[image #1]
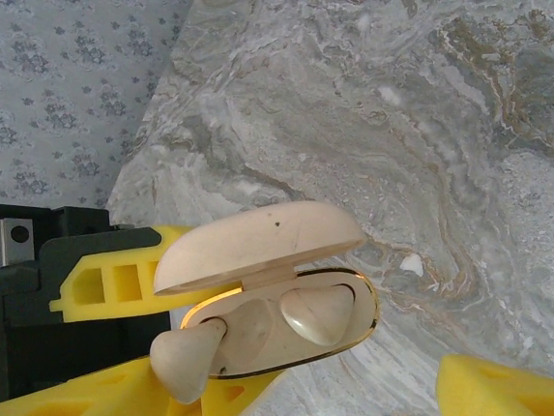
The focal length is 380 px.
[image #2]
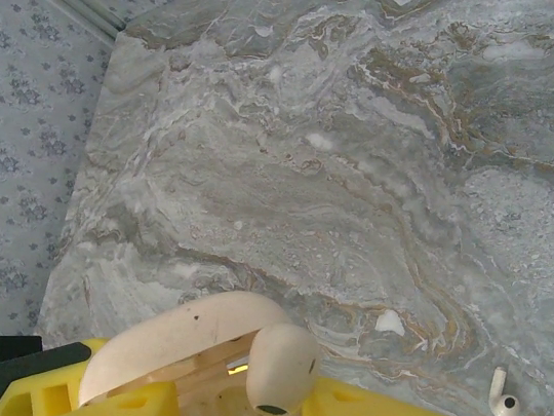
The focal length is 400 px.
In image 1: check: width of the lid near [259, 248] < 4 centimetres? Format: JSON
{"result": true}
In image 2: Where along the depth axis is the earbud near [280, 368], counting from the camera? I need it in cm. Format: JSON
{"result_cm": 7.7}
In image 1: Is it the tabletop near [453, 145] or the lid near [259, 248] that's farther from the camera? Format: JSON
{"result": "tabletop"}
